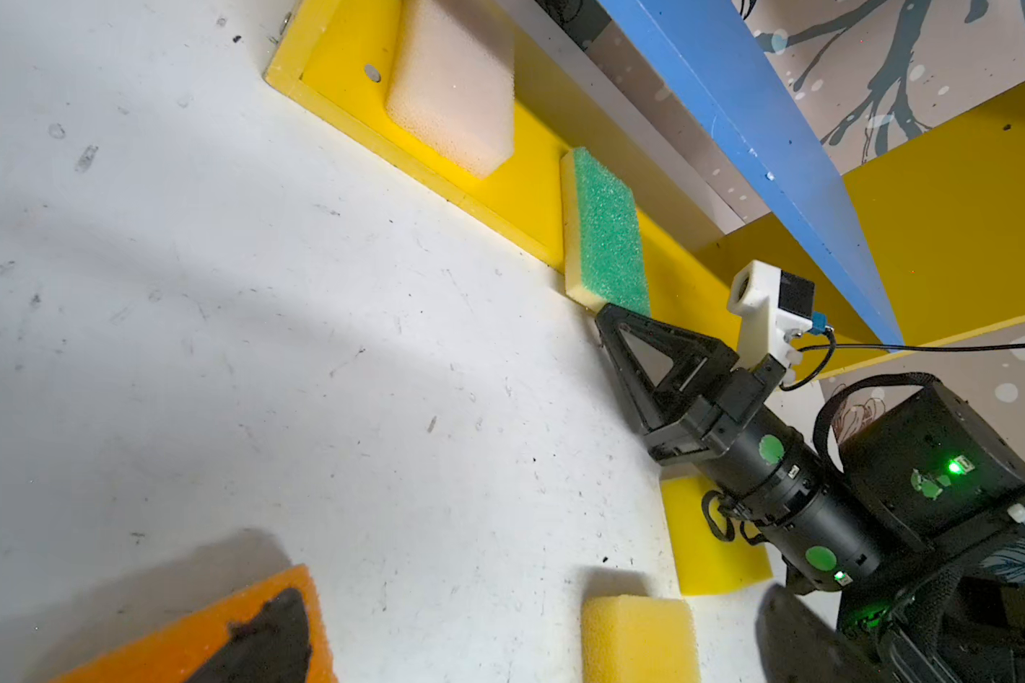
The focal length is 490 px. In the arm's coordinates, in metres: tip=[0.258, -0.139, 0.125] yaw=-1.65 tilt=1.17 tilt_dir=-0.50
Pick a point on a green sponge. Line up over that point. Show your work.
Green sponge: at (603, 244)
Spot straight below the gripper: (286, 623)
Offset right in the picture ≈ 0.152 m
Offset up in the picture ≈ 0.219 m
Picture right, in the arm's axes = (cos(yaw), sin(yaw)) = (cos(-1.65), sin(-1.65)) = (-0.079, -0.997)
Picture up, in the arm's axes = (-sin(yaw), cos(yaw)) = (0.997, -0.079)
Move = offset right × picture right + offset up × picture up = 0.152 × (-0.079, -0.997) + 0.219 × (0.997, -0.079) = (0.206, -0.169) m
Goal = tip + move = (0.258, -0.139) + (0.206, -0.169) = (0.464, -0.308) m
Distance to move = √(0.206² + (-0.169)²) = 0.266 m
Lined up before the move (within 0.02 m)? 0.266 ≥ 0.02, so no
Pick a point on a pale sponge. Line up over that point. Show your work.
Pale sponge: at (449, 100)
Spot straight below the gripper: (286, 623)
Offset right in the picture ≈ 0.014 m
Offset up in the picture ≈ 0.230 m
Picture right, in the arm's axes = (cos(yaw), sin(yaw)) = (cos(-1.65), sin(-1.65)) = (-0.079, -0.997)
Picture up, in the arm's axes = (-sin(yaw), cos(yaw)) = (0.997, -0.079)
Move = offset right × picture right + offset up × picture up = 0.014 × (-0.079, -0.997) + 0.230 × (0.997, -0.079) = (0.228, -0.032) m
Goal = tip + move = (0.258, -0.139) + (0.228, -0.032) = (0.486, -0.171) m
Distance to move = √(0.228² + (-0.032)²) = 0.230 m
Lined up before the move (within 0.02 m)? 0.230 ≥ 0.02, so no
